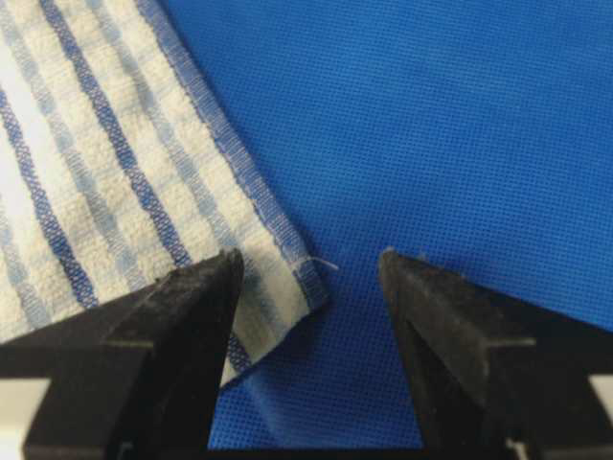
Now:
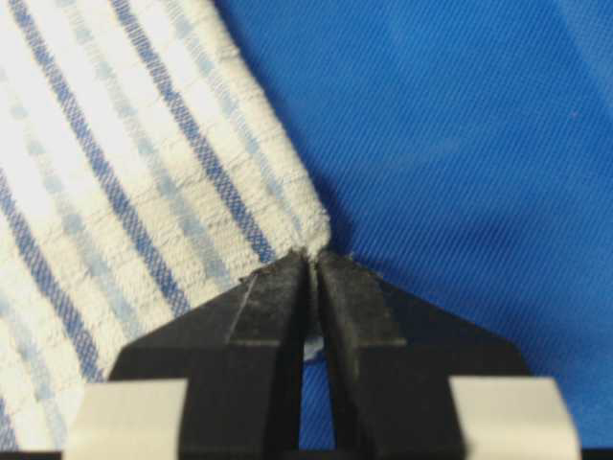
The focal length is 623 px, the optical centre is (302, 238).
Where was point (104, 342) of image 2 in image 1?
out of view
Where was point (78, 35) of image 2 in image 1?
out of view
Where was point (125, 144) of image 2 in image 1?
out of view
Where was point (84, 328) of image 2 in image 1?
out of view
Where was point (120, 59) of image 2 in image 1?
out of view
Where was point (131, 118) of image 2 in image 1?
out of view
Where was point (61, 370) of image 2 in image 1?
out of view
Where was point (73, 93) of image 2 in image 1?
out of view
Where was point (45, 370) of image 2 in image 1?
out of view
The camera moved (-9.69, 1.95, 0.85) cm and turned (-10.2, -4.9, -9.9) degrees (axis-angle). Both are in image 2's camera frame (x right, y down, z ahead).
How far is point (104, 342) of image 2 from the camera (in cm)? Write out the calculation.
Same point in image 1: out of view, so can't triangulate
Depth ≈ 16.9 cm
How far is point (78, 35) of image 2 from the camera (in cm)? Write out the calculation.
Same point in image 1: out of view, so can't triangulate
Depth ≈ 17.7 cm
